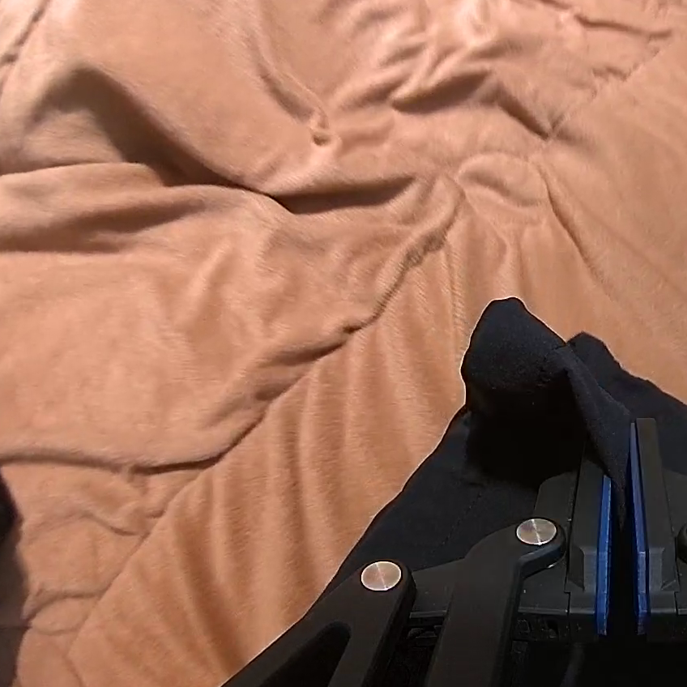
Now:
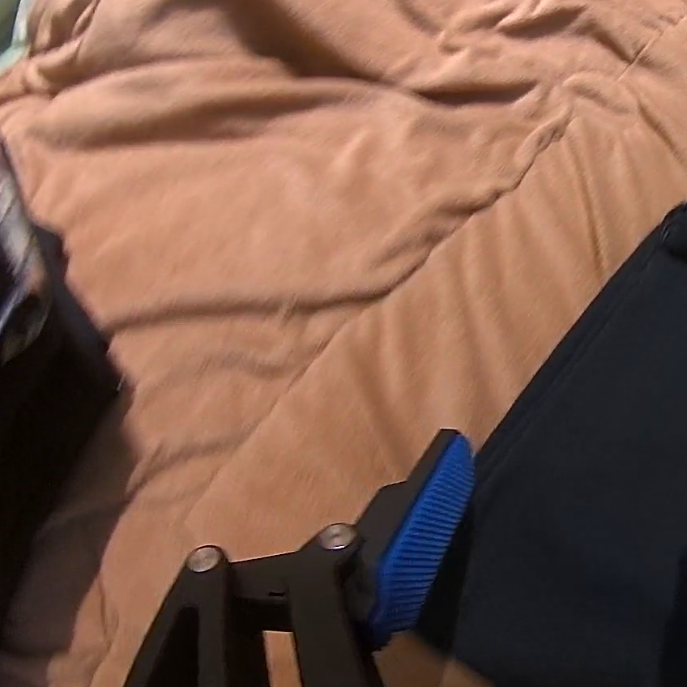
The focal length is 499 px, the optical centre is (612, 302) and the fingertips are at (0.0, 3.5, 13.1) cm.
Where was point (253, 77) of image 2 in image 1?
[121, 184]
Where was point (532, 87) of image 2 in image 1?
[411, 183]
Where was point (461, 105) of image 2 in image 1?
[328, 210]
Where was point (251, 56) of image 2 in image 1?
[120, 159]
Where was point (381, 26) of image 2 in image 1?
[244, 117]
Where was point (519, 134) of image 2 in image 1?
[389, 247]
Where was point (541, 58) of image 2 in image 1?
[437, 138]
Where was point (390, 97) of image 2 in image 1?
[251, 204]
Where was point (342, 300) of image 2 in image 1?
[177, 465]
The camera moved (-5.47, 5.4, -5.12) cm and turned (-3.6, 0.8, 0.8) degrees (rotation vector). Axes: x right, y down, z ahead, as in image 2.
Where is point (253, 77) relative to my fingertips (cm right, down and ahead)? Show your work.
Match in image 1: (121, 184)
Lens distortion: too large to triangulate
Depth by eye ≈ 19.2 cm
Right of the camera ≈ -18.9 cm
Down from the camera ≈ -11.9 cm
Offset = (right, down, depth) − fingertips = (-18.9, -11.9, 19.2) − (0.0, 3.5, 13.1) = (-18.9, -15.4, 6.1) cm
Would the fingertips close on that exact spot? no
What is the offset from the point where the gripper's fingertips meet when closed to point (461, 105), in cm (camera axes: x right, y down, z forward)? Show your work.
Match in image 1: (328, 210)
Lens distortion: too large to triangulate
Depth by eye ≈ 24.7 cm
Right of the camera ≈ -8.2 cm
Down from the camera ≈ -10.7 cm
Offset = (right, down, depth) − fingertips = (-8.2, -10.7, 24.7) − (0.0, 3.5, 13.1) = (-8.2, -14.2, 11.6) cm
Would the fingertips close on that exact spot? no
